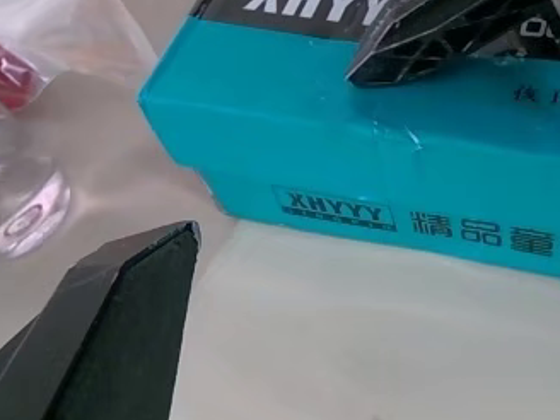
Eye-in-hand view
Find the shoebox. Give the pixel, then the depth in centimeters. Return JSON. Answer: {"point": [338, 74], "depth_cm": 24.7}
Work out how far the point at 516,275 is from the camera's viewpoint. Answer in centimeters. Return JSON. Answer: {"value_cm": 26.2}
